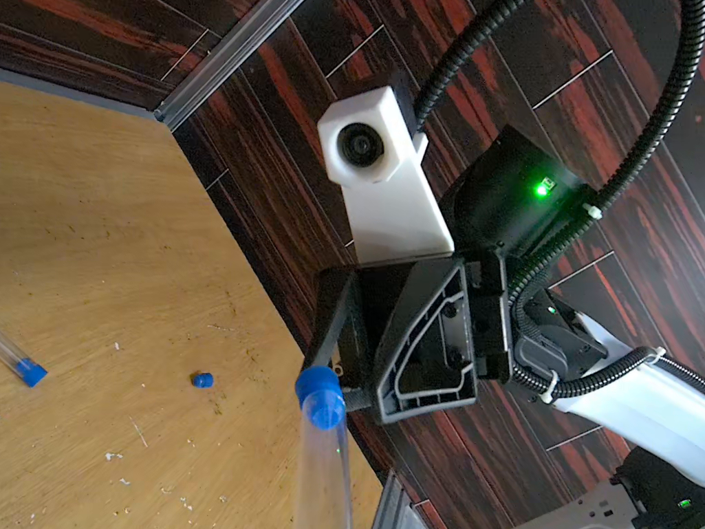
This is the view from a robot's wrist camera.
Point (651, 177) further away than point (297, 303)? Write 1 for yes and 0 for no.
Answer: 0
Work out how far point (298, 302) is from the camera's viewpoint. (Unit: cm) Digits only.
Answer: 82.4
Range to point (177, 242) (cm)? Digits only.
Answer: 64.3
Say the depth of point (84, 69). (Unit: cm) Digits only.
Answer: 61.9
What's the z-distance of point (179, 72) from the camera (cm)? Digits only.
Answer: 77.0
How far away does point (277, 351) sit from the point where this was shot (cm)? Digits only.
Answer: 73.3
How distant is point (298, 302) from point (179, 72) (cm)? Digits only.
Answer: 40.2
